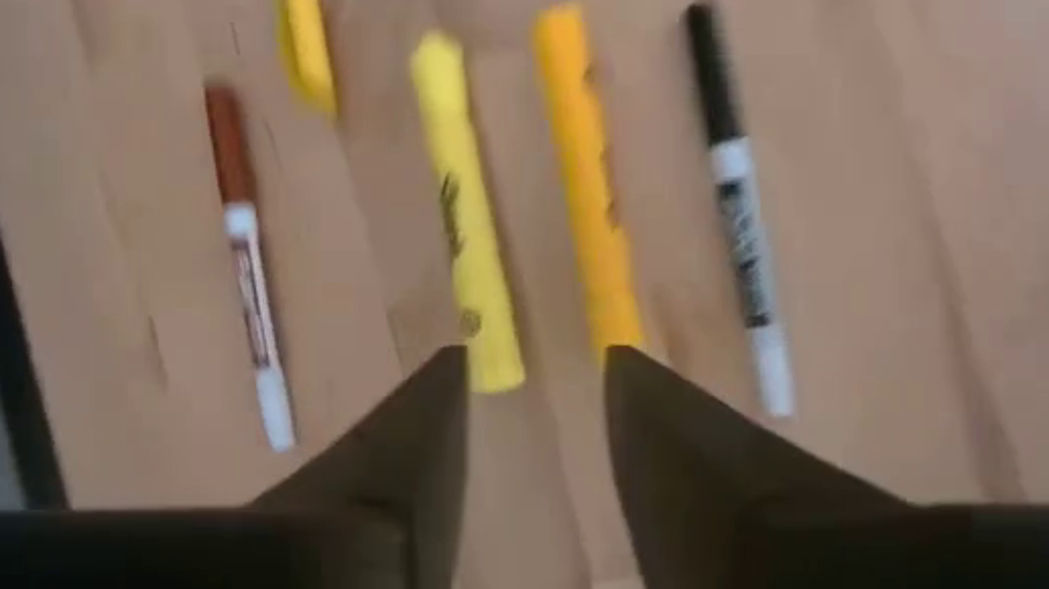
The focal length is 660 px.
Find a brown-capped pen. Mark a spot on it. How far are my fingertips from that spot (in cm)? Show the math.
Where the fingertips would meet: pixel (542, 374), depth ≈ 10.9 cm
Brown-capped pen: pixel (247, 258), depth ≈ 23.7 cm
Forward = object depth - fingertip depth = 23.7 - 10.9 = 12.8 cm
Right of the fingertips ≈ -9.4 cm
Down from the fingertips ≈ -2.0 cm
Straight-line distance = √(forward² + right² + down²) = √(12.8² + (-9.4)² + (-2.0)²) = 16.0 cm
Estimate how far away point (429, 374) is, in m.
0.091
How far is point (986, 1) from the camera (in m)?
0.205
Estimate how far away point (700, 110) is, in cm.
21.9
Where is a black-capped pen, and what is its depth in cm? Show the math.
Position in the image: (734, 198)
Opposite edges: (700, 0), (780, 417)
Apparent size = √((780 - 700)² + (417 - 0)²) = 425 px
True size ≈ 13.9 cm
Distance = focal length · true size / apparent size = 660 · 13.9 / 425 = 21.6 cm
